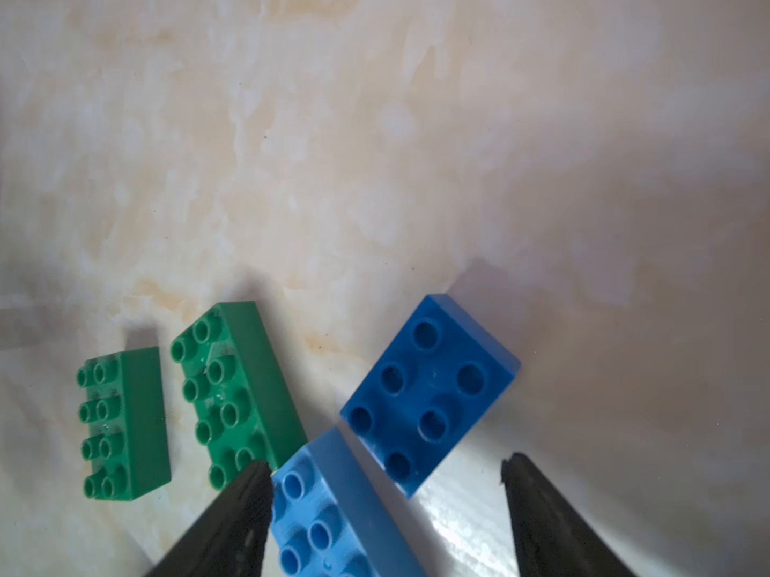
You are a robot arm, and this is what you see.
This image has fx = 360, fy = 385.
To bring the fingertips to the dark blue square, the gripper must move 1.1 centimetres to the right, 1.2 centimetres up and 1.8 centimetres forward.
